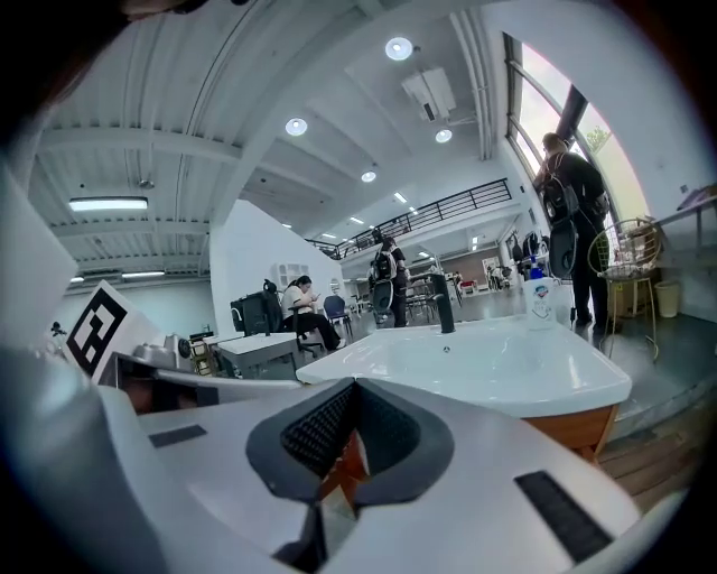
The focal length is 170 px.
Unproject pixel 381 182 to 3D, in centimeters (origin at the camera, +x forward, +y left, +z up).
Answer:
(612.3, -93.2, 460.4)

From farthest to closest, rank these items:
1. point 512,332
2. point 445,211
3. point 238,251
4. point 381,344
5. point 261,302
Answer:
point 445,211 > point 238,251 > point 261,302 > point 381,344 > point 512,332

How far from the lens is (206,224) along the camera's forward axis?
238.8 cm

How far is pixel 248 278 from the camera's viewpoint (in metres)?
3.133

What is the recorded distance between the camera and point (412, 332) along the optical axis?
56.6 cm

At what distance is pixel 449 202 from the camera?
5093mm

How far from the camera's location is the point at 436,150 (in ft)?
15.052

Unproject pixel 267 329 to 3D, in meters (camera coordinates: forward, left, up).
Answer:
(1.231, 0.719, -0.266)

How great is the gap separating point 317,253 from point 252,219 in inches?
85.68

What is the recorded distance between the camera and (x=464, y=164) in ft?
14.354

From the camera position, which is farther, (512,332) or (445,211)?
(445,211)

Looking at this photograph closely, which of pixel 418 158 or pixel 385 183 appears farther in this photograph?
pixel 385 183

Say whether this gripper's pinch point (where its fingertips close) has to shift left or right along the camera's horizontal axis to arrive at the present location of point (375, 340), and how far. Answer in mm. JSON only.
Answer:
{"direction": "right", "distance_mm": 68}

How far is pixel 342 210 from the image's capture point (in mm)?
7484

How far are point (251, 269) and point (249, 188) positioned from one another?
4485mm

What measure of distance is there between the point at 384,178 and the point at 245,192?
5.523 m

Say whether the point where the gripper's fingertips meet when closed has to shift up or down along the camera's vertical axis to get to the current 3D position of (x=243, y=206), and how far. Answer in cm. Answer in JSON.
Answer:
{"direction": "up", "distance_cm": 215.9}

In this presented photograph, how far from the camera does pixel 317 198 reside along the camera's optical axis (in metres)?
7.063

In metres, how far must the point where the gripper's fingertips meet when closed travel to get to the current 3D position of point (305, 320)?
2.128

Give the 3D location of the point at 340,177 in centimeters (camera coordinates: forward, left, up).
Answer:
(620.1, 76.9, 488.6)

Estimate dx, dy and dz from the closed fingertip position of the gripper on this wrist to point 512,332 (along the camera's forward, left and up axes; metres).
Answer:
(0.213, -0.376, -0.036)

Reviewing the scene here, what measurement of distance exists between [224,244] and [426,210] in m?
6.397

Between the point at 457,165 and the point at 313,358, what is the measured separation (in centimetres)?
705.9

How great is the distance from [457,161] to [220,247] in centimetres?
717.5

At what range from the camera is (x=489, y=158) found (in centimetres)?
391.5

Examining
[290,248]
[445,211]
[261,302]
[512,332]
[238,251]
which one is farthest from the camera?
[445,211]
